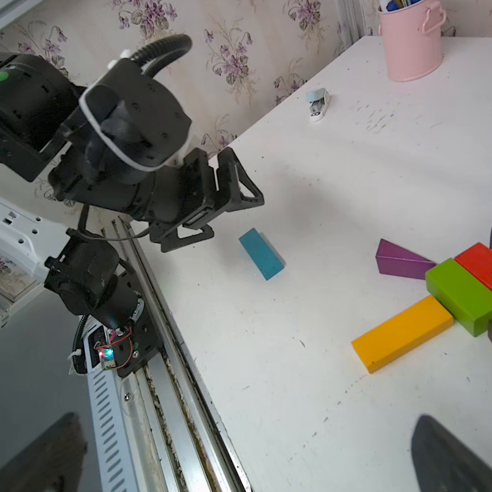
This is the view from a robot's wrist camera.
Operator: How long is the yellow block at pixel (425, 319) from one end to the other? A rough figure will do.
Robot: It comes to about 9 centimeters.
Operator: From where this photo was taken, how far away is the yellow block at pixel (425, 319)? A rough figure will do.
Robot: 32 centimeters from the camera.
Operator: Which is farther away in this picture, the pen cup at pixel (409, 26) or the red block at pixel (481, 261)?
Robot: The pen cup.
